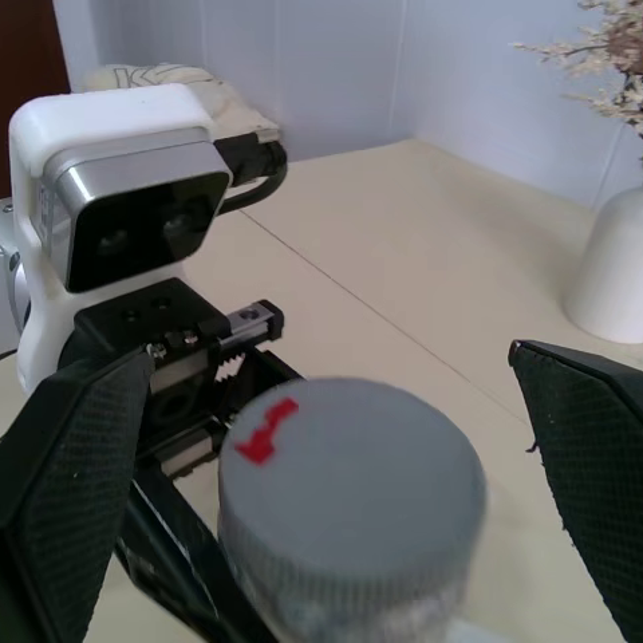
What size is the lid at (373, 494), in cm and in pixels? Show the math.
Physical size ≈ 4.6 cm
Edges: (220, 494), (485, 494)
Size in the image = 485 − 220 = 265 px
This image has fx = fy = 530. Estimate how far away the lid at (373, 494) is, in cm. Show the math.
Depth = focal length × physical size ÷ size in the image = 530 × 4.6 ÷ 265 = 9.2 cm
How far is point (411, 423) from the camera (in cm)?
10.1
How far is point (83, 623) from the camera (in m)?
0.069
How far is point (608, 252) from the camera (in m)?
0.428
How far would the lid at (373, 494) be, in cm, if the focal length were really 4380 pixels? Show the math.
Depth = focal length × physical size ÷ size in the image = 4380 × 4.6 ÷ 265 = 76.0 cm
